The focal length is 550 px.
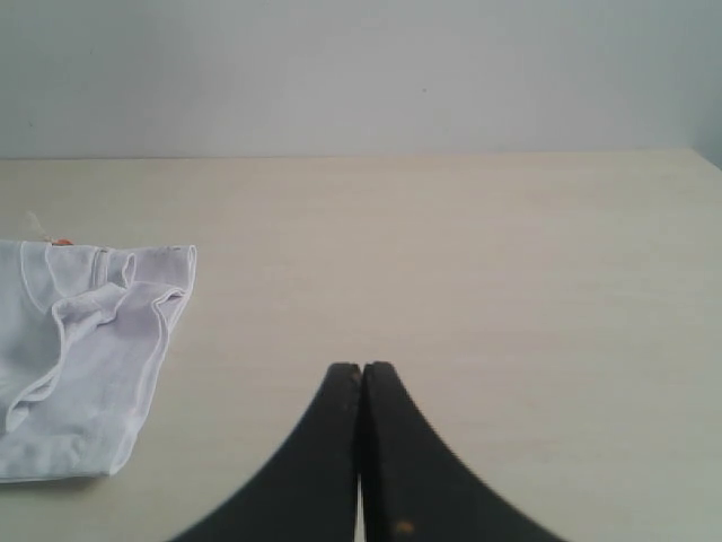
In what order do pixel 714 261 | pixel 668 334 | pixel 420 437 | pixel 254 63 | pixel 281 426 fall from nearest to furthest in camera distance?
1. pixel 420 437
2. pixel 281 426
3. pixel 668 334
4. pixel 714 261
5. pixel 254 63

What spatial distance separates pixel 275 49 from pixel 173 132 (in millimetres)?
164

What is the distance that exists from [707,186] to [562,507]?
461mm

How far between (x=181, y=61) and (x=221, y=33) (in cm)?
5.8

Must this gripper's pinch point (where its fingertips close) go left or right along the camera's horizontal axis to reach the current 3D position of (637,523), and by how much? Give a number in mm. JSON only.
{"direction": "right", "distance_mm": 143}

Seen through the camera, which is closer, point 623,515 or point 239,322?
point 623,515

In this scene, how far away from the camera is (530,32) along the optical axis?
59.8cm

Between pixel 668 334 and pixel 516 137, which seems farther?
pixel 516 137

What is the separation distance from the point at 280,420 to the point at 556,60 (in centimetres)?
49.3

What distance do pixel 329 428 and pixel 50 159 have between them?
2.327 feet

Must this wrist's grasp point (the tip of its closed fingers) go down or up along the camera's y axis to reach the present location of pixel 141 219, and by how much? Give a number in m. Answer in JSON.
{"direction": "up", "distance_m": 0.062}

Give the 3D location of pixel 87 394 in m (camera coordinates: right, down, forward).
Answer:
(-0.173, 0.092, 0.357)

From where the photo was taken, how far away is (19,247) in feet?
1.417

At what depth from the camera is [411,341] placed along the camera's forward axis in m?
0.399

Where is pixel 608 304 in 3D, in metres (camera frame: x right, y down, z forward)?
(0.194, 0.042, 0.435)

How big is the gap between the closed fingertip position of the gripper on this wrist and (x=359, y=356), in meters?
0.269

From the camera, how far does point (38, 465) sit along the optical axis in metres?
0.313

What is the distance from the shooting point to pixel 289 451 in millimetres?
81

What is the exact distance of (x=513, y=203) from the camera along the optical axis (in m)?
0.574

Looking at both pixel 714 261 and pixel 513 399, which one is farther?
pixel 714 261

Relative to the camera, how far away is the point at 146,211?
1.852ft

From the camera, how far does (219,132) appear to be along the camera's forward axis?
26.34 inches

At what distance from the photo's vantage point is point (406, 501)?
68 mm

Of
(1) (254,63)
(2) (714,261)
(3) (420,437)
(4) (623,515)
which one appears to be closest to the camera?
(3) (420,437)

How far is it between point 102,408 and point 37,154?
1.531 ft

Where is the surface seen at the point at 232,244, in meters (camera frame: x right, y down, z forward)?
(-0.116, -0.005, 0.511)

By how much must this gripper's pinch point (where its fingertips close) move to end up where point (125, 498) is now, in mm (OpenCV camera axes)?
(-123, 100, 177)
